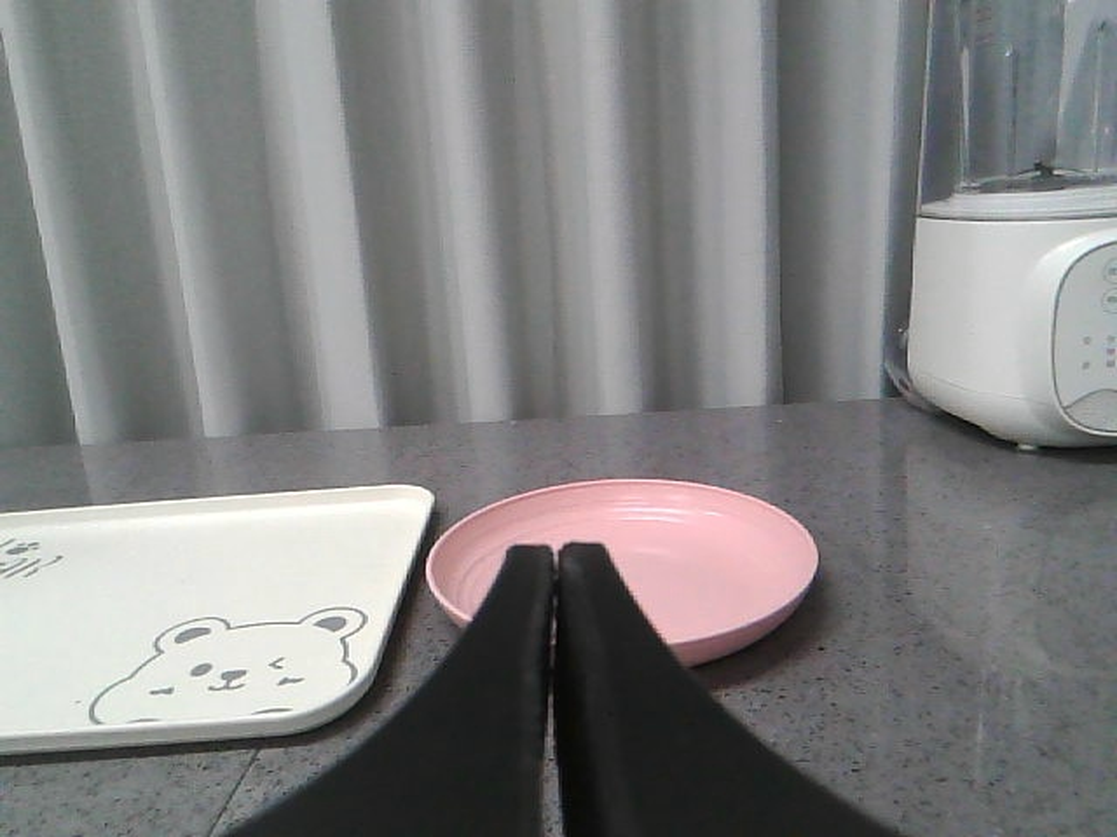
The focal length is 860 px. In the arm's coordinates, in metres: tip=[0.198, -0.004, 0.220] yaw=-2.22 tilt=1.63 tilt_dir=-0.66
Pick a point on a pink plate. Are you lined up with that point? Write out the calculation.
Pink plate: at (719, 565)
Where the gripper would land if lowered straight down: below the picture
Error right in the picture ≈ 0.077 m
Error up in the picture ≈ 0.303 m
Picture right, in the arm's axes = (cos(yaw), sin(yaw)) = (cos(-2.22), sin(-2.22)) = (-0.605, -0.797)
Picture up, in the arm's axes = (-sin(yaw), cos(yaw)) = (0.797, -0.605)
Move = error right × picture right + error up × picture up = 0.077 × (-0.605, -0.797) + 0.303 × (0.797, -0.605) = (0.195, -0.245) m
Target = tip + move = (0.198, -0.004) + (0.195, -0.245) = (0.393, -0.249) m
Length of the move = √(0.195² + (-0.245)²) = 0.313 m
Lined up (within 0.02 m)? 0.313 ≥ 0.02, so no
